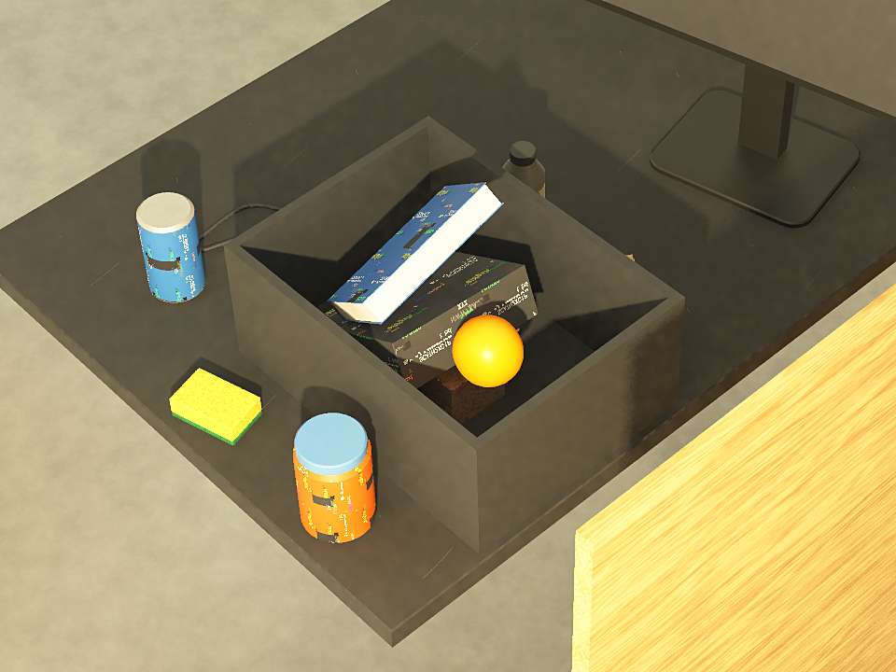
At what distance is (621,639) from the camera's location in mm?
1837

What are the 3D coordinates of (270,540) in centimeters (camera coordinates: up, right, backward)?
(-32.1, -27.8, -333.3)

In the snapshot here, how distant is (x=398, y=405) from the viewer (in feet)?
7.158

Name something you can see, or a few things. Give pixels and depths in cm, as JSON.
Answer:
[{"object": "jar", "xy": [334, 478], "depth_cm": 215.7}, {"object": "monitor", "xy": [759, 125], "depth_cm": 258.5}]

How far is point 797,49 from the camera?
2456 mm

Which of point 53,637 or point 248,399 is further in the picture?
point 53,637

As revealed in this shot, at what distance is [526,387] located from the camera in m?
2.375

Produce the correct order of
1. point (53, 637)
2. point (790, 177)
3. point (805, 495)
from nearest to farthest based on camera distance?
point (805, 495) → point (790, 177) → point (53, 637)

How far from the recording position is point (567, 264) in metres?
2.353

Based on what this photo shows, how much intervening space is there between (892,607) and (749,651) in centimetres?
29.9

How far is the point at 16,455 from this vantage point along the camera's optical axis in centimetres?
346.4

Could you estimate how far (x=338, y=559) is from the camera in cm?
222.5

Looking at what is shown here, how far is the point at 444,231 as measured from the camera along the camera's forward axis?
7.260 ft

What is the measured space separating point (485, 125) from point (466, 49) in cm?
15.0

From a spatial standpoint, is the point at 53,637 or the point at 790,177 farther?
the point at 53,637

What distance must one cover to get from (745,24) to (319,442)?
73.9 centimetres

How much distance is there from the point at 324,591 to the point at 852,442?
4.757ft

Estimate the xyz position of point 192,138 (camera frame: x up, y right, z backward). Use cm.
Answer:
(24.8, -32.1, -267.5)
